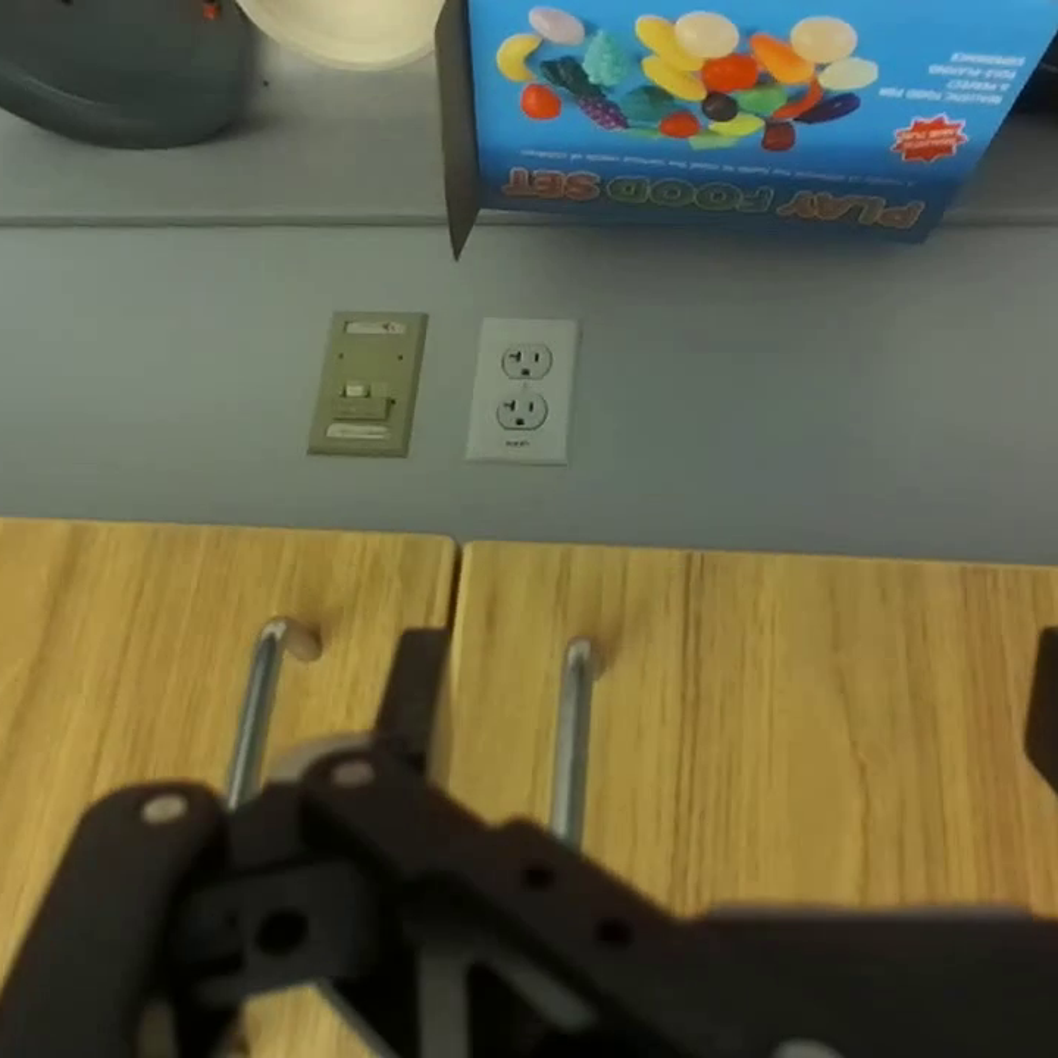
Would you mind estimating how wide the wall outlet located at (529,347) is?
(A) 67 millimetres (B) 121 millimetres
A
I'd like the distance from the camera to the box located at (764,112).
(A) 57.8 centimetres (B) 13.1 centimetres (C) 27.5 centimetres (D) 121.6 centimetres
A
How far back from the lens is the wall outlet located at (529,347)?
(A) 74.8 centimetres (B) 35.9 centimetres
A
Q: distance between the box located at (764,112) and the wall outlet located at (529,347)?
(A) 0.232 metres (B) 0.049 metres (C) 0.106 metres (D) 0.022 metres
A
